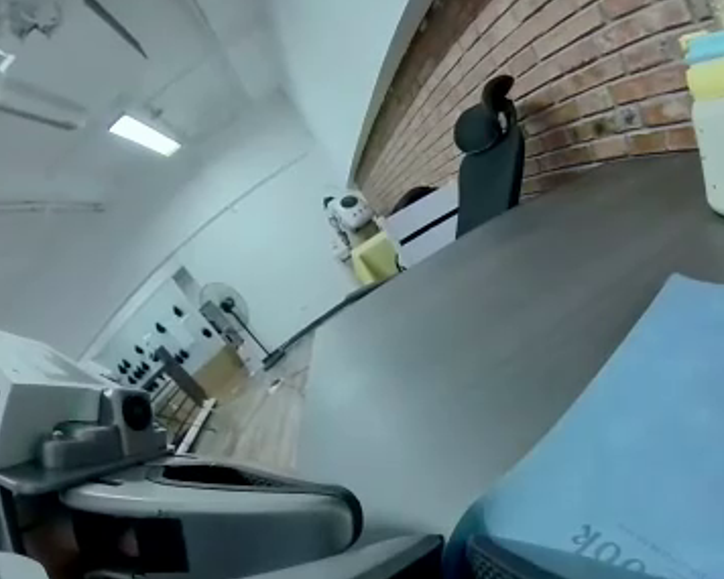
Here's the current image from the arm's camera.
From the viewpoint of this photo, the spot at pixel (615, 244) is 232 millimetres away.
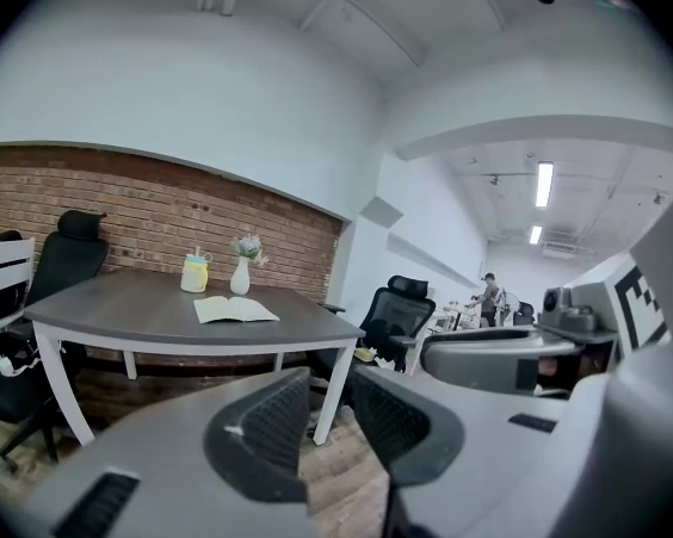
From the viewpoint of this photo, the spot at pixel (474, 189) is 2918 millimetres away.
